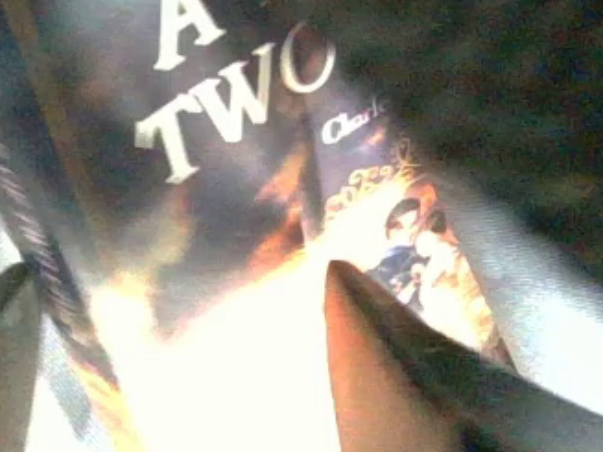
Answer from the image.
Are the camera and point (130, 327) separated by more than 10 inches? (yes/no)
no
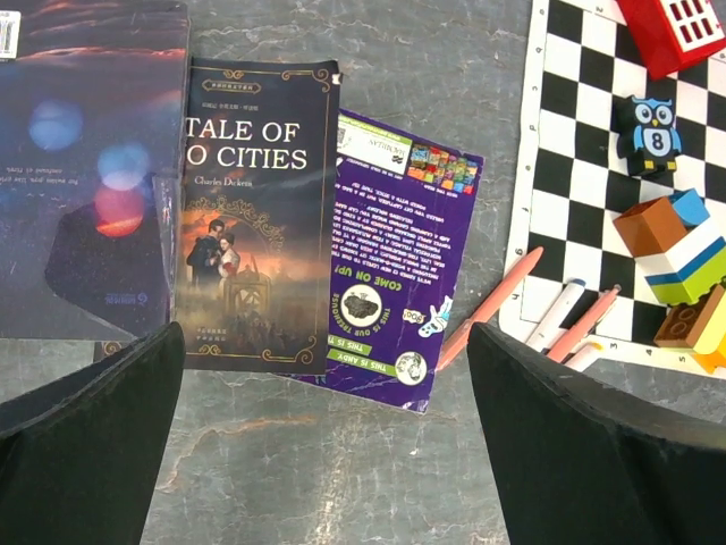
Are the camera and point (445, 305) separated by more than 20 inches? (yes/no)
no
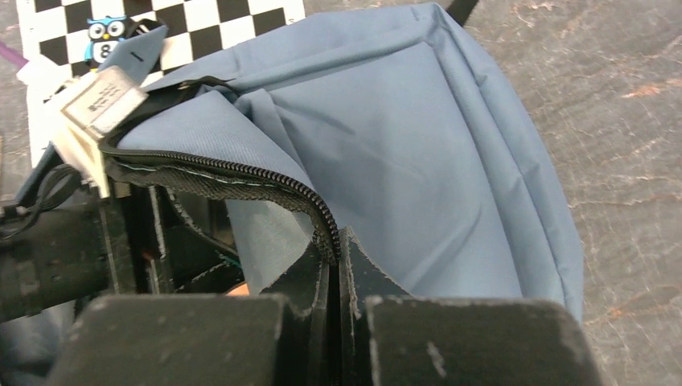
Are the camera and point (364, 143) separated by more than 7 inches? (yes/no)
yes
